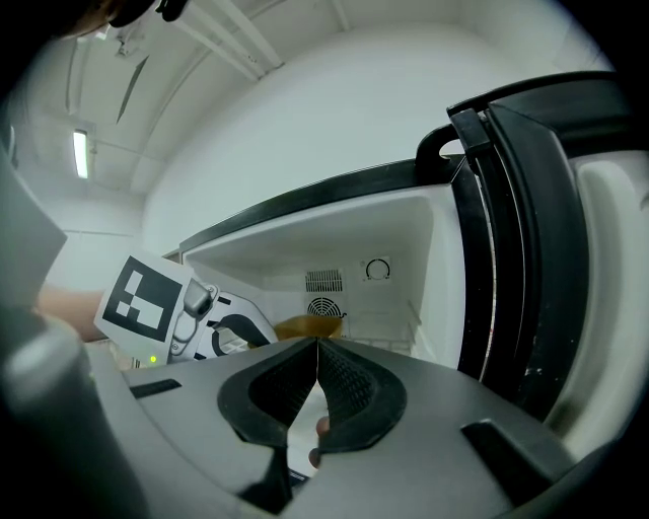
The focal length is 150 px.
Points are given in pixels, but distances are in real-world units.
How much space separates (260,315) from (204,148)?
5.535 feet

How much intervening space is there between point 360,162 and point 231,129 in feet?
3.610

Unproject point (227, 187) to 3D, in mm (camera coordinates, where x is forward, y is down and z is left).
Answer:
(784, -437, 577)

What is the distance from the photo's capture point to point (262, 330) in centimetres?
17.2

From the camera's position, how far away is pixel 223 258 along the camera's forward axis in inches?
10.04

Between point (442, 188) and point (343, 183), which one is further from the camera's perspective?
point (343, 183)

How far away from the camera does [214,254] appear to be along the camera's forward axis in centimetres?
21.9

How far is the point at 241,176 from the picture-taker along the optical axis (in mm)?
733

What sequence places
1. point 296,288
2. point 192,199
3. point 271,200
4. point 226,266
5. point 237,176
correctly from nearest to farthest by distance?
point 271,200, point 226,266, point 296,288, point 237,176, point 192,199

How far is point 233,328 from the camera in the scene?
0.528ft

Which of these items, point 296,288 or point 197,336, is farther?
point 296,288

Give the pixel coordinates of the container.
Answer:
[309,326]

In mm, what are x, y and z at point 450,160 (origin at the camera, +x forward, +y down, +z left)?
(71, -63, -81)

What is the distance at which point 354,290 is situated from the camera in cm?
31.2

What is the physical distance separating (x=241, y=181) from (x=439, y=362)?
3.208 feet

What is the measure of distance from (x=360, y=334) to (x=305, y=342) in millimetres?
246

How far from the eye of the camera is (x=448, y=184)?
0.242 ft

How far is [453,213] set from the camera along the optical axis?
7.5 centimetres
